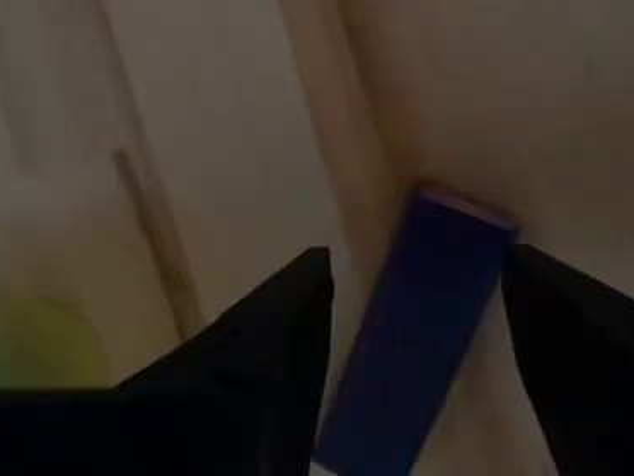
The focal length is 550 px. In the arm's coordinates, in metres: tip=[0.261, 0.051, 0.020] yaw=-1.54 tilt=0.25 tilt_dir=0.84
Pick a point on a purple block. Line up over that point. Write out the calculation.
Purple block: pixel (416, 331)
Where the gripper would land: (426, 246)
Offset right in the picture ≈ -0.002 m
Offset up in the picture ≈ -0.019 m
Picture right, in the arm's axes = (cos(yaw), sin(yaw)) = (cos(-1.54), sin(-1.54)) = (0.031, -1.000)
Picture up, in the arm's axes = (-sin(yaw), cos(yaw)) = (1.000, 0.031)
Move = offset right * picture right + offset up * picture up = -0.002 * (0.031, -1.000) + (-0.019) * (1.000, 0.031) = (-0.019, 0.001) m
Goal = tip + move = (0.261, 0.051) + (-0.019, 0.001) = (0.242, 0.052) m
Length of the move = sqrt((-0.019)^2 + 0.001^2) = 0.019 m
Already lined up (within 0.02 m)? 0.019 < 0.02, so yes
